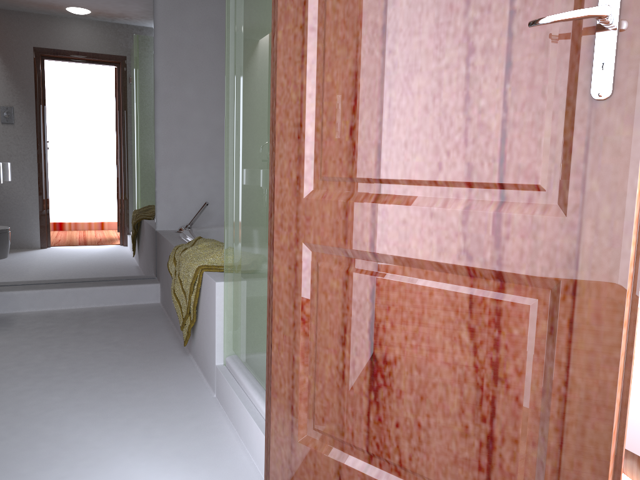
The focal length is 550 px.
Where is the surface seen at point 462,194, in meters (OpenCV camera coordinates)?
(0.23, -0.07, 0.89)

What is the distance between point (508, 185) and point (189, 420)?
1510mm

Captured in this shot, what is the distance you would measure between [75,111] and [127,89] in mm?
340

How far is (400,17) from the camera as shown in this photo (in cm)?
94

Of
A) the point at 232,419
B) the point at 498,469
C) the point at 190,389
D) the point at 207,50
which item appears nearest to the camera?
the point at 498,469

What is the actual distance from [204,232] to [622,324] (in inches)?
121

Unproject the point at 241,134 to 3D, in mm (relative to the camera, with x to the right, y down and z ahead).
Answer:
(-274, -370, 1938)

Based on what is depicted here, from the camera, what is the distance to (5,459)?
165cm

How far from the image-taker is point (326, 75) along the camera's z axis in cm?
105

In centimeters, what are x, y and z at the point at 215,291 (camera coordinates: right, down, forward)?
(-39, 20, 210)

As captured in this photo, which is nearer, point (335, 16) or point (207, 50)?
point (335, 16)

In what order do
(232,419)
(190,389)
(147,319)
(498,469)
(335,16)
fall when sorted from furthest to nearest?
(147,319)
(190,389)
(232,419)
(335,16)
(498,469)

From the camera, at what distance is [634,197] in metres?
0.72

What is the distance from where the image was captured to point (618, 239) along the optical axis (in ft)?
2.41

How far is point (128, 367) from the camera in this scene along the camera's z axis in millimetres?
2436

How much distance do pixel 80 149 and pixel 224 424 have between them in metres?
2.25

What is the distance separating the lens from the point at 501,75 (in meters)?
0.83

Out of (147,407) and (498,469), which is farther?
(147,407)

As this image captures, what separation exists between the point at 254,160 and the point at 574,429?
128 centimetres

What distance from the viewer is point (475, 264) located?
0.87 metres

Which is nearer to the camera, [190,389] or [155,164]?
[190,389]

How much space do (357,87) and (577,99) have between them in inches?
15.3

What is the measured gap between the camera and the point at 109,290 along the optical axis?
3.46 metres
